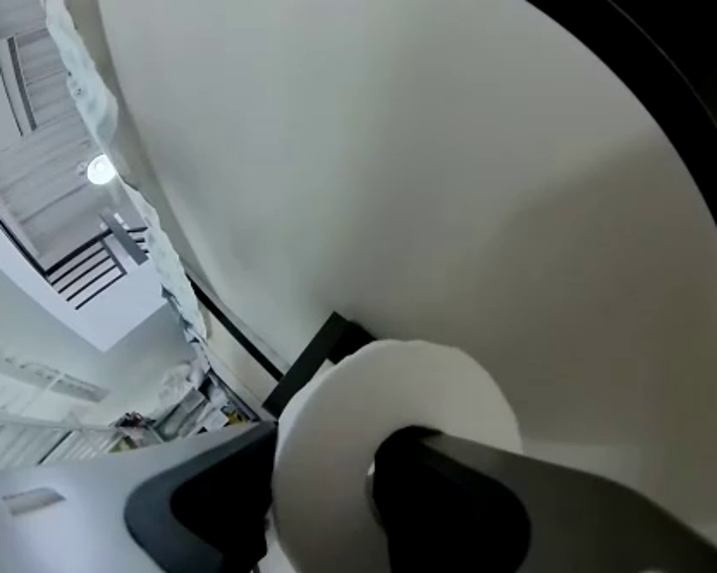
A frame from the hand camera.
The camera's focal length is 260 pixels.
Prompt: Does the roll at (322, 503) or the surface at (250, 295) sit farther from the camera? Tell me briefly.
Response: My answer is the surface at (250, 295).

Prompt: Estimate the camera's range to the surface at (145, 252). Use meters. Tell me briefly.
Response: Around 2.597 m.

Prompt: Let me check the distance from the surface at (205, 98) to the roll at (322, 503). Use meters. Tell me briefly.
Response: About 0.224 m.

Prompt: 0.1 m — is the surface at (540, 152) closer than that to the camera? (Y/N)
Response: Y

